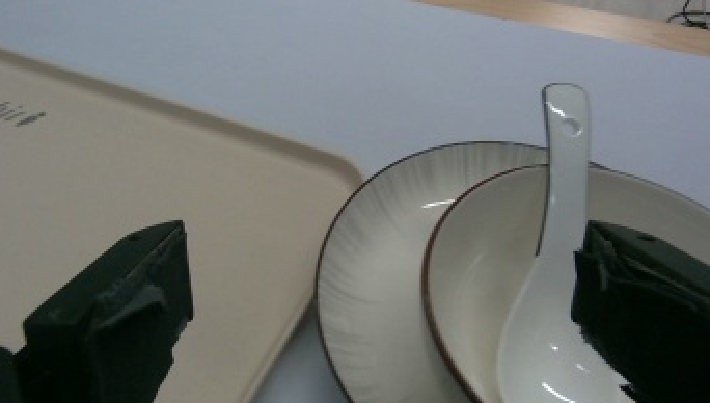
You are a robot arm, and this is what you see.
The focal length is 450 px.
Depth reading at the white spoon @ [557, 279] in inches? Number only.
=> 6.8
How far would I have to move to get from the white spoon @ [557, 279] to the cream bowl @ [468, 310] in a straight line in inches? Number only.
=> 1.4
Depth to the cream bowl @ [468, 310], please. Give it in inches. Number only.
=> 6.7
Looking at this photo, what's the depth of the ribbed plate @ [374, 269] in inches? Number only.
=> 8.7
